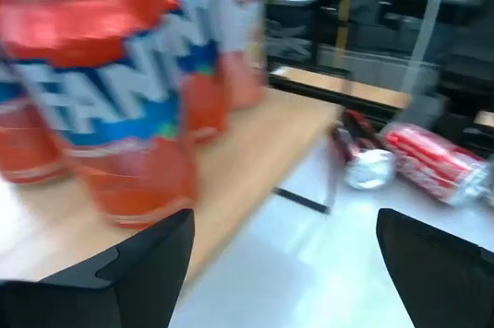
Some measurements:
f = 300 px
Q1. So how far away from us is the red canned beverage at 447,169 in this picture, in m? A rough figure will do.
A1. 0.34 m

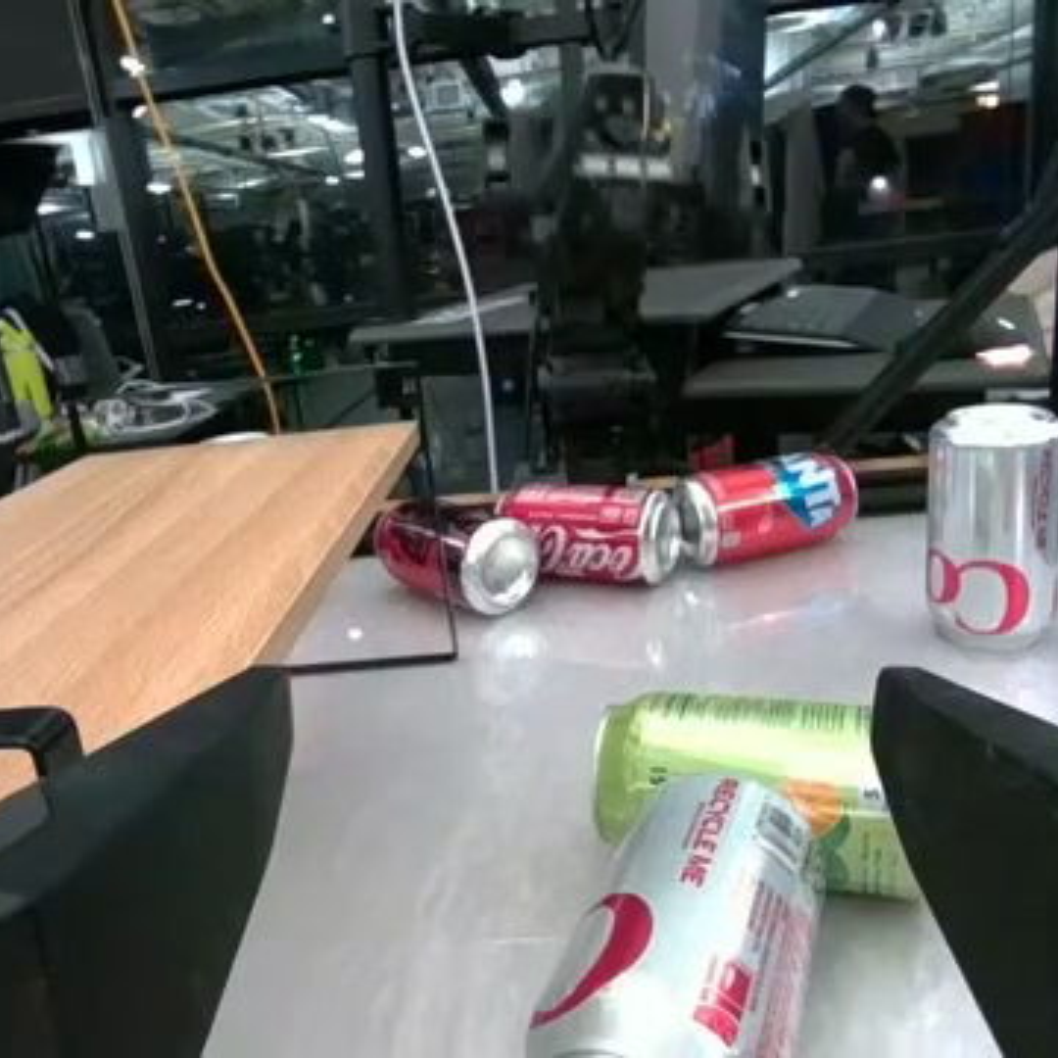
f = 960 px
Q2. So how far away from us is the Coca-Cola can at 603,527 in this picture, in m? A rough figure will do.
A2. 0.64 m

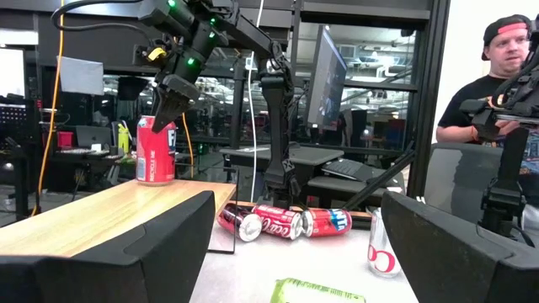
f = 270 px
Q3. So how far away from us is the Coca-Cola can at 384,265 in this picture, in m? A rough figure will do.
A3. 0.51 m

